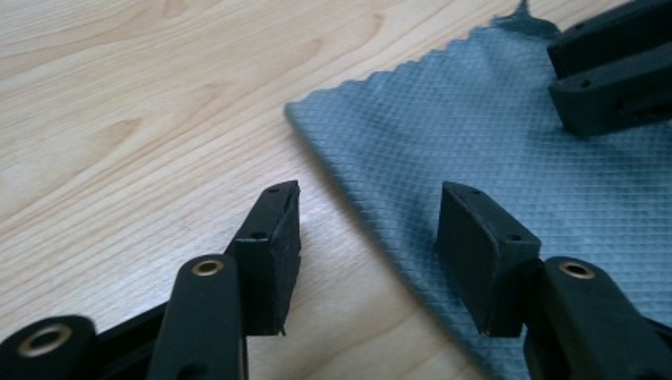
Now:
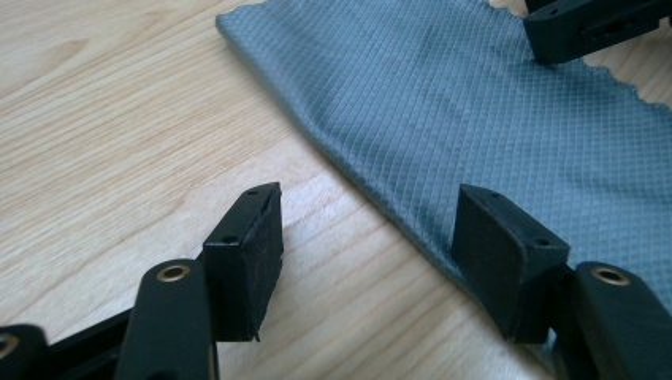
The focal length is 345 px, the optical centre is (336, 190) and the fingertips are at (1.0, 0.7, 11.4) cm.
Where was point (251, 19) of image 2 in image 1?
[326, 110]
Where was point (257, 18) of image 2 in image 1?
[333, 108]
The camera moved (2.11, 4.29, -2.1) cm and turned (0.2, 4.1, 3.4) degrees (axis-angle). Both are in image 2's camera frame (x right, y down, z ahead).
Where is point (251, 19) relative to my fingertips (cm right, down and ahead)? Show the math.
Match in image 1: (326, 110)
Lens distortion: small
Without the rotation = (326, 110) rotated by (-0.2, -4.1, -3.4) degrees = (297, 112)
Parallax in y = 112 - 19 = 93 px
Pixels from centre = 112 - 190 = -78 px
Depth = (focal length × move down - pixels from centre × move ahead) / parallax = (345 × 4.29 - (-78) × (-2.1)) / 93 = (1480.05 - 163.8) / 93 = 1316.25 / 93 = 14.2 cm
Right of the camera = (x - centre x) × depth / focal length = (251 - 336) × 14.2 / 345 = -3.5 cm
Down from the camera = (y - centre y) × depth / focal length = (19 - 190) × 14.2 / 345 = -7.0 cm
Offset = (right, down, depth) - fingertips = (-3.5, -7.0, 14.2) - (1.0, 0.7, 11.4) = (-4.5, -7.7, 2.8) cm
Would the fingertips close on that exact spot? no
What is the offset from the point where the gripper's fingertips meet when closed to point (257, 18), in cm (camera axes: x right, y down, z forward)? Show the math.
Match in image 1: (333, 108)
Lens distortion: small
Without the rotation = (333, 108) rotated by (-0.2, -4.1, -3.4) degrees = (303, 110)
Parallax in y = 110 - 18 = 92 px
Pixels from centre = 110 - 190 = -80 px
Depth = (focal length × move down - pixels from centre × move ahead) / parallax = (345 × 4.29 - (-80) × (-2.1)) / 92 = (1480.05 - 168) / 92 = 1312.05 / 92 = 14.3 cm
Right of the camera = (x - centre x) × depth / focal length = (257 - 336) × 14.3 / 345 = -3.3 cm
Down from the camera = (y - centre y) × depth / focal length = (18 - 190) × 14.3 / 345 = -7.1 cm
Offset = (right, down, depth) - fingertips = (-3.3, -7.1, 14.3) - (1.0, 0.7, 11.4) = (-4.3, -7.8, 2.9) cm
Would the fingertips close on that exact spot? no
